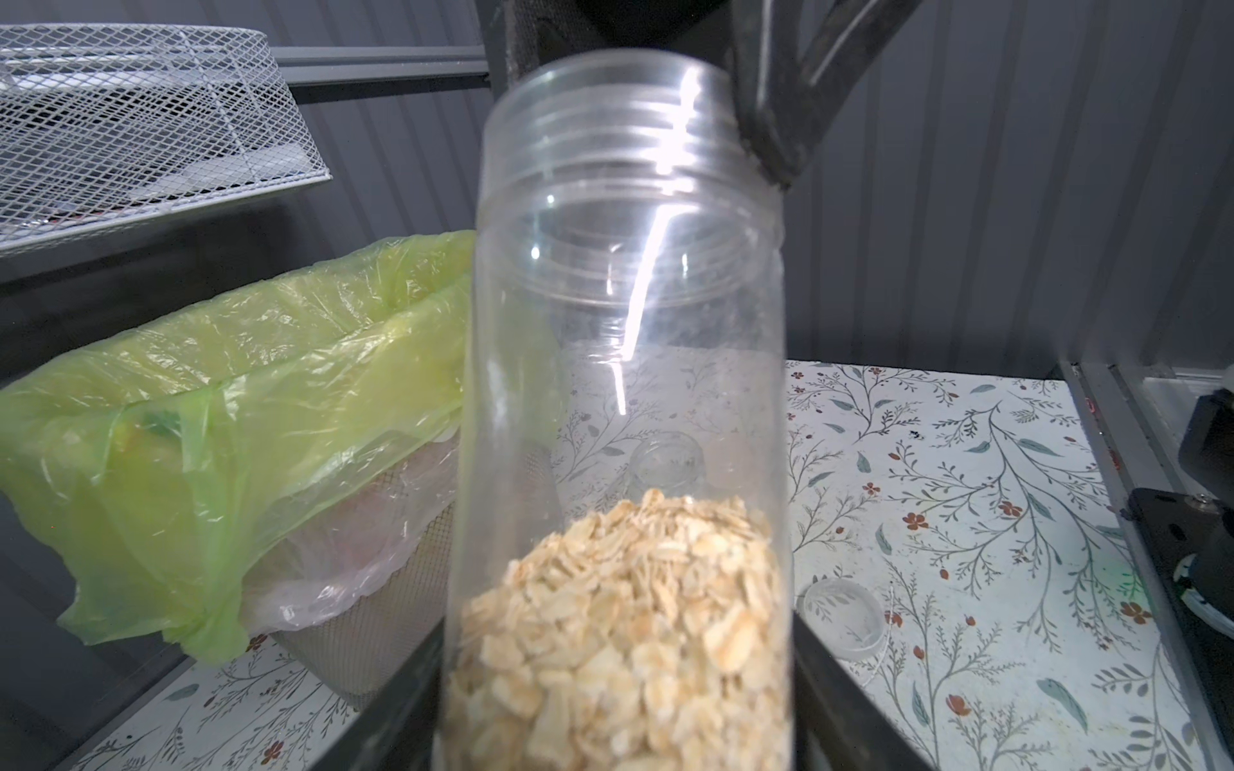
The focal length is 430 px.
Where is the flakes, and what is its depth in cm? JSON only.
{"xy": [621, 635], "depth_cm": 5.9}
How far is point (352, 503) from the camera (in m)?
0.216
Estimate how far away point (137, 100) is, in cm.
34.9
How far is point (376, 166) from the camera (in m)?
0.553
